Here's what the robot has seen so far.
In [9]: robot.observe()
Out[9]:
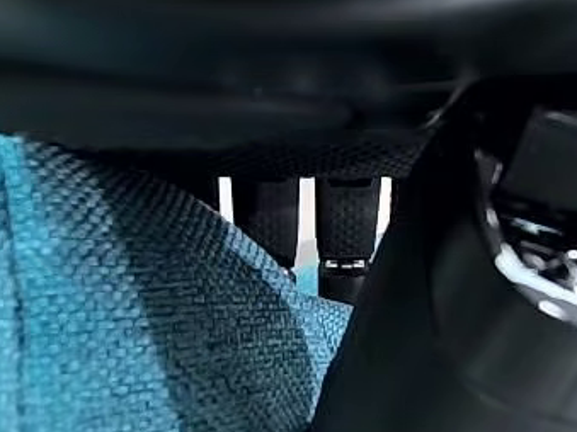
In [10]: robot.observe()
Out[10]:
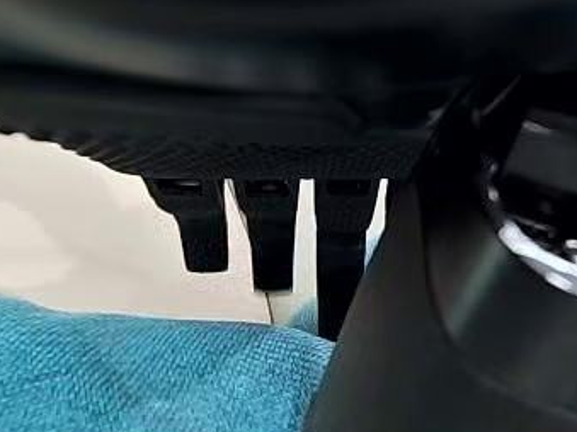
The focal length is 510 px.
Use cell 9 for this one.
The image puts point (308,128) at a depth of 2.7 inches.
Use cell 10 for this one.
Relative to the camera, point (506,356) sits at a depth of 2.4 inches.
